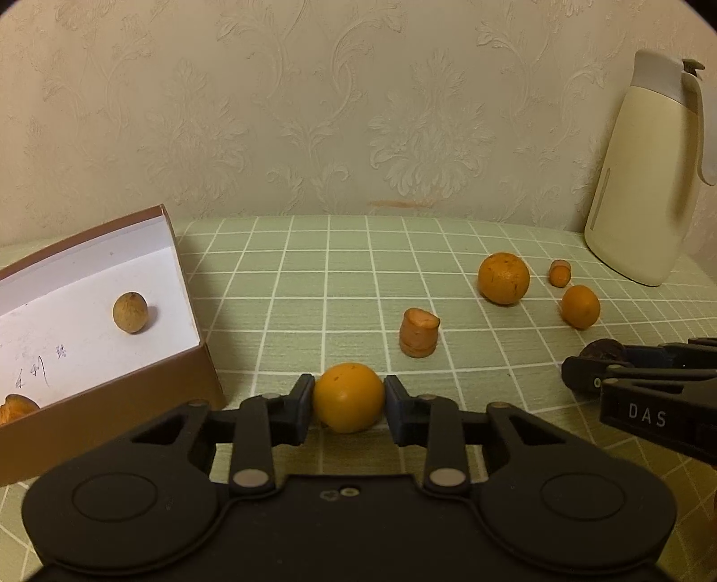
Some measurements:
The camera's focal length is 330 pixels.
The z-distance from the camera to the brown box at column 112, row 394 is 11.4 cm.
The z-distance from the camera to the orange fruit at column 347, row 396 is 13.1 cm.
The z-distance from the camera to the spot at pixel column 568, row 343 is 20.7 cm.
